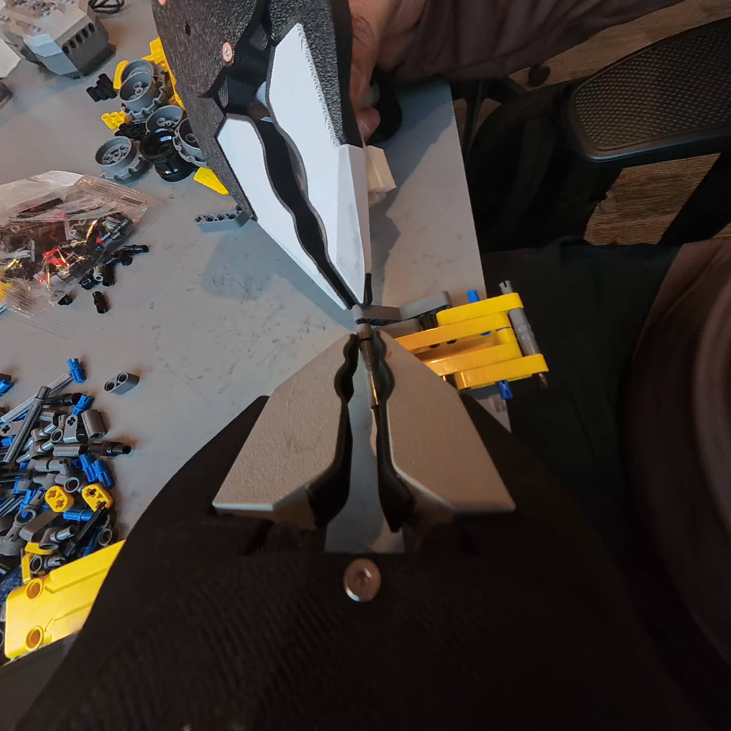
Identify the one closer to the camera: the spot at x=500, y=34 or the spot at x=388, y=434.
spot at x=388, y=434

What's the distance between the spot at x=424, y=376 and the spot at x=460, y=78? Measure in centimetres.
23.9

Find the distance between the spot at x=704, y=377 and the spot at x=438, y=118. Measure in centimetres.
23.1

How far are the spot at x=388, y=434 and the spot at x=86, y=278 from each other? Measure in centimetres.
24.3

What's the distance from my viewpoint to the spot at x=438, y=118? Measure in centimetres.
21.5

